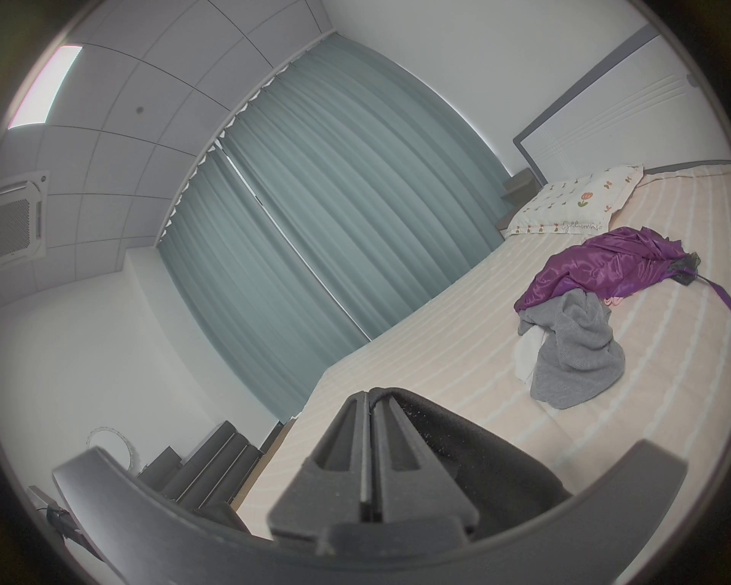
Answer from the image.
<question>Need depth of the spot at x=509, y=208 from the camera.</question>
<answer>49.1 in.</answer>
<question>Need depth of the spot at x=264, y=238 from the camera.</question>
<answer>61.2 in.</answer>
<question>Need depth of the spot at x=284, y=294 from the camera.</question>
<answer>64.4 in.</answer>
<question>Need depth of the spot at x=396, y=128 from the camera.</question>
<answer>47.9 in.</answer>
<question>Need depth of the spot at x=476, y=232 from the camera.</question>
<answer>51.1 in.</answer>
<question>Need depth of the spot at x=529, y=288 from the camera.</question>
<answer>15.6 in.</answer>
